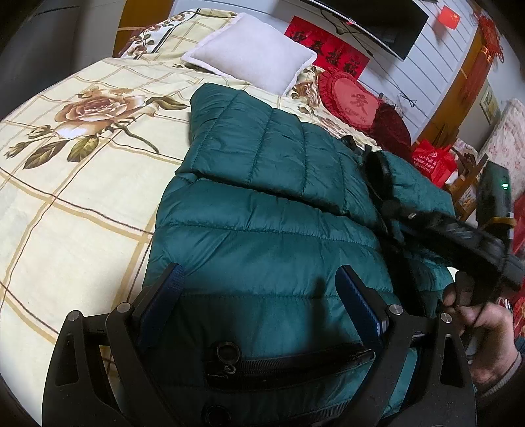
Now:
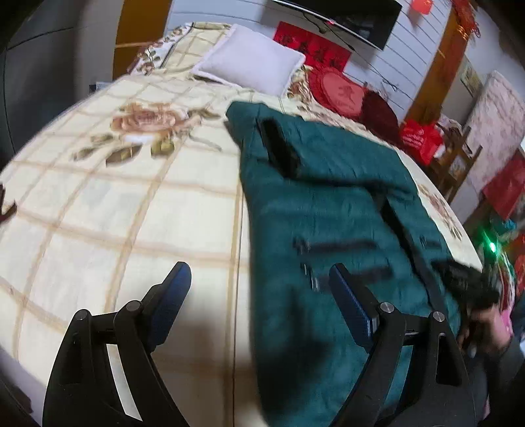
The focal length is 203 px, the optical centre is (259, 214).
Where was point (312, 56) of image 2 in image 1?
[325, 58]
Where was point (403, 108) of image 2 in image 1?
[418, 126]
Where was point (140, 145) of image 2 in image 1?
[66, 141]
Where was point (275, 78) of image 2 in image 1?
[277, 73]
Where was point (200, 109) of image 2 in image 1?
[164, 96]
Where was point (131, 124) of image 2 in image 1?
[76, 113]
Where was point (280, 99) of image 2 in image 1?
[279, 97]
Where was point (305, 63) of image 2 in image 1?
[317, 64]
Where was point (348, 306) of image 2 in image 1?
on the gripper
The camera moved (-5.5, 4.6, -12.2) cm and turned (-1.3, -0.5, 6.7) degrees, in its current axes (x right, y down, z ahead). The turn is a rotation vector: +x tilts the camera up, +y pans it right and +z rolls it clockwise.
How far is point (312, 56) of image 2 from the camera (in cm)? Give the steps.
Same point in image 1: (325, 58)
Lens distortion: too large to triangulate
Depth by eye ≈ 91.5 cm
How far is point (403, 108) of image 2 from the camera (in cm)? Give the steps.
Same point in image 1: (418, 126)
Lens distortion: too large to triangulate
Depth by eye ≈ 110.4 cm
